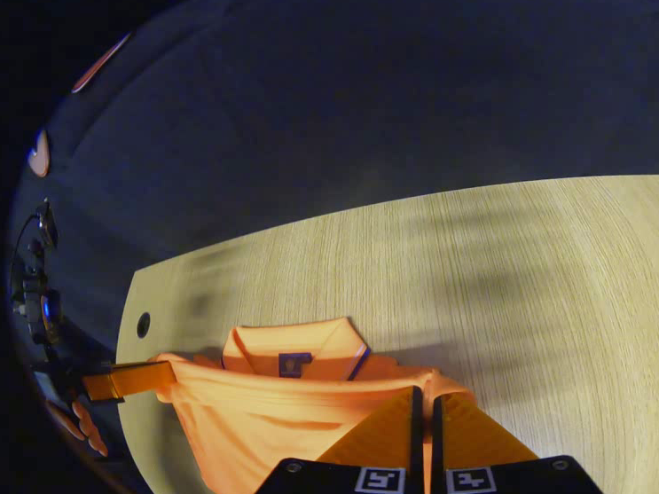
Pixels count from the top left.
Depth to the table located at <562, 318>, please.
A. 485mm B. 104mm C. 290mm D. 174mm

D. 174mm

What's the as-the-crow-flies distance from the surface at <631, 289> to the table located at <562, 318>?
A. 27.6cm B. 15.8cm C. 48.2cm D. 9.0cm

D. 9.0cm

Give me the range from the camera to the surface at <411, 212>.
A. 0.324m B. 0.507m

A. 0.324m

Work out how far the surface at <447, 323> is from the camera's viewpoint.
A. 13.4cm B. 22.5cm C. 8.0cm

B. 22.5cm

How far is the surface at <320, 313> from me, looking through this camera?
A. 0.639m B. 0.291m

B. 0.291m

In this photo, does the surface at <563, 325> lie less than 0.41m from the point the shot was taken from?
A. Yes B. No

A. Yes

